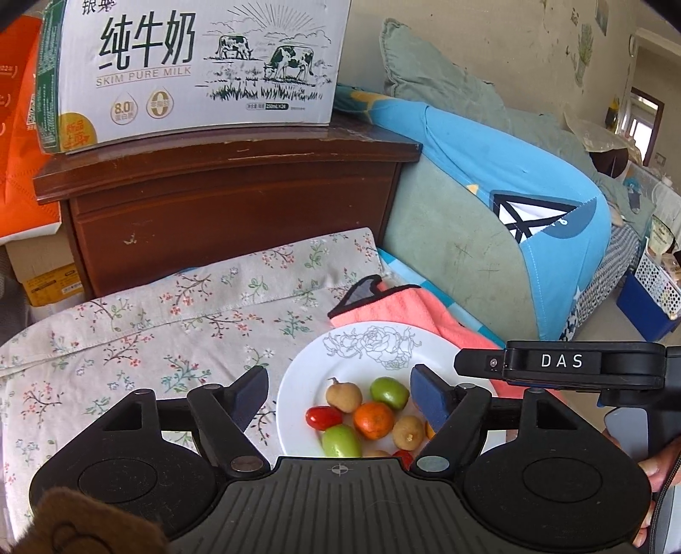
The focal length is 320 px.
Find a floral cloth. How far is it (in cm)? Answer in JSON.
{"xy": [183, 331], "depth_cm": 30.1}
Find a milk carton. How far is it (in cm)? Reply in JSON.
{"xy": [124, 70], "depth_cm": 20.3}
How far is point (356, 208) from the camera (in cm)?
44.8
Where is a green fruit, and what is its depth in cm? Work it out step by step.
Pixel: (388, 391)
Endpoints: (371, 383), (407, 400)
Size in the image = sqrt((407 - 371)^2 + (400 - 383)^2) = 40 px
Real size ≈ 3.3 cm
Distance from the camera = focal length * real size / size in the image = 320 * 3.3 / 40 = 26.4 cm
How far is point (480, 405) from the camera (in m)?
0.09
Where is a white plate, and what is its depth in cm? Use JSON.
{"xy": [360, 353], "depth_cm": 30.2}
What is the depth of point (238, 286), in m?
0.35
